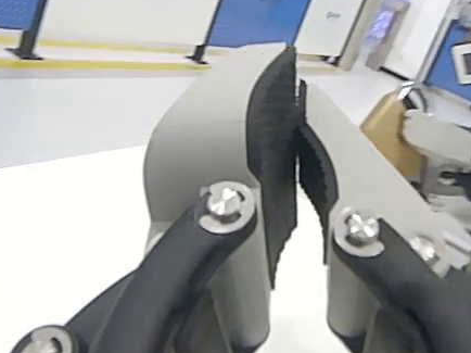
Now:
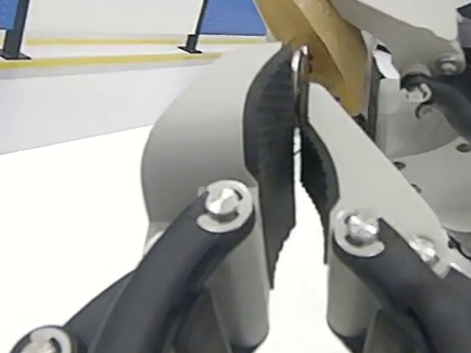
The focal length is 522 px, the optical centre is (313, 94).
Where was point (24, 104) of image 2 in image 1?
[36, 104]
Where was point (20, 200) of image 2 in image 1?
[64, 210]
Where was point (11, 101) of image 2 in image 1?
[24, 101]
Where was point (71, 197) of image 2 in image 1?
[107, 209]
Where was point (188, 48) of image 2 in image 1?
[196, 58]
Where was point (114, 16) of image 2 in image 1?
[126, 22]
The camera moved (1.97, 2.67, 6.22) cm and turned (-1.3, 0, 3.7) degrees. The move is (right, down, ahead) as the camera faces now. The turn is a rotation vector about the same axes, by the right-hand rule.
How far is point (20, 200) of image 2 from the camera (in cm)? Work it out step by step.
Same point in image 1: (64, 210)
Lens distortion: too large to triangulate
Estimated depth ≈ 46.3 cm
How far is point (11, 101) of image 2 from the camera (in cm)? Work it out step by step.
Same point in image 1: (24, 101)
Lens distortion: too large to triangulate
Estimated depth ≈ 199.5 cm
